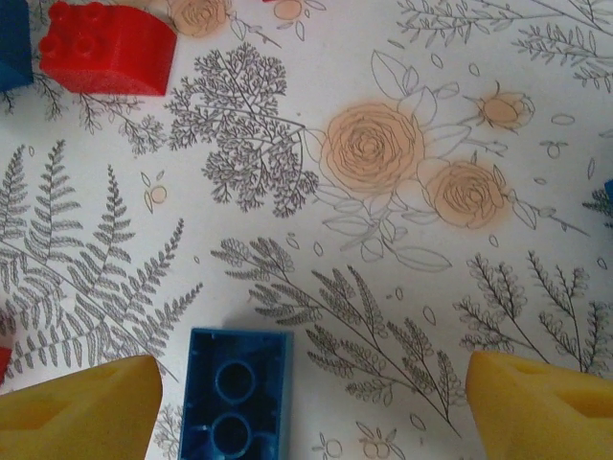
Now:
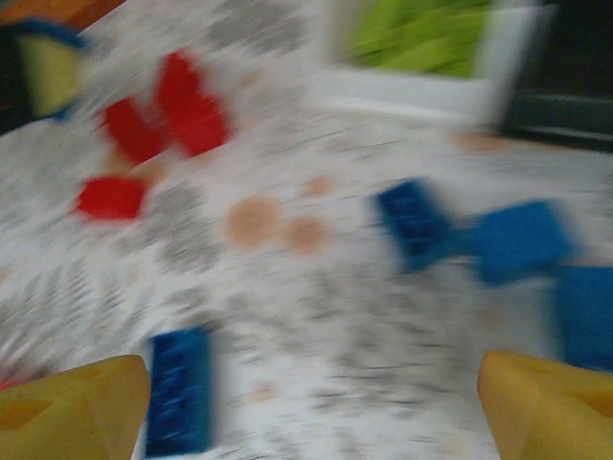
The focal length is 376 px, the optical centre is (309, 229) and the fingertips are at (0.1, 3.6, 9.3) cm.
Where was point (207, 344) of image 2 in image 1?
[286, 347]
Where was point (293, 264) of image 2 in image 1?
[445, 240]
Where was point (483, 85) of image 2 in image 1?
out of view
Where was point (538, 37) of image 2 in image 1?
out of view
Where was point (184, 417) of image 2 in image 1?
out of view
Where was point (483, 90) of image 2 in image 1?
out of view
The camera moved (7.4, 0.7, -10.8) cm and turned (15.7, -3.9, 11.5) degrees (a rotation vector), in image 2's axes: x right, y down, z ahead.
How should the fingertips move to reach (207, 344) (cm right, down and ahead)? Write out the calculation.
Match in image 1: (286, 347)
Lens distortion: small
Without the rotation = (286, 347) rotated by (-15.7, 3.9, -11.5) degrees = (349, 474)
Shift in x = 349 - 207 = 142 px
Pixels from centre = 349 - 309 = 40 px
Depth = (focal length * move right - pixels from centre * move ahead) / shift = (376 * 7.4 - 40 * (-10.8)) / 142 = (2782.4 - (-432)) / 142 = 3214.4 / 142 = 22.6 cm
Right of the camera = (x - centre x) * depth / focal length = (207 - 309) * 22.6 / 376 = -6.1 cm
Down from the camera = (y - centre y) * depth / focal length = (344 - 229) * 22.6 / 376 = 6.9 cm
Offset = (right, down, depth) - fingertips = (-6.1, 6.9, 22.6) - (0.1, 3.6, 9.3) = (-6.2, 3.3, 13.3) cm
Between the fingers? no
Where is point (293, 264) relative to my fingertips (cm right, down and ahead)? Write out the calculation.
Match in image 1: (445, 240)
Lens distortion: small
Without the rotation = (445, 240) rotated by (-15.7, 3.9, -11.5) degrees = (491, 315)
Shift in x = 491 - 293 = 198 px
Pixels from centre = 491 - 309 = 182 px
Depth = (focal length * move right - pixels from centre * move ahead) / shift = (376 * 7.4 - 182 * (-10.8)) / 198 = (2782.4 - (-1965.6)) / 198 = 4748 / 198 = 24.0 cm
Right of the camera = (x - centre x) * depth / focal length = (293 - 309) * 24.0 / 376 = -1.0 cm
Down from the camera = (y - centre y) * depth / focal length = (264 - 229) * 24.0 / 376 = 2.2 cm
Offset = (right, down, depth) - fingertips = (-1.0, 2.2, 24.0) - (0.1, 3.6, 9.3) = (-1.1, -1.4, 14.7) cm
Between the fingers? no
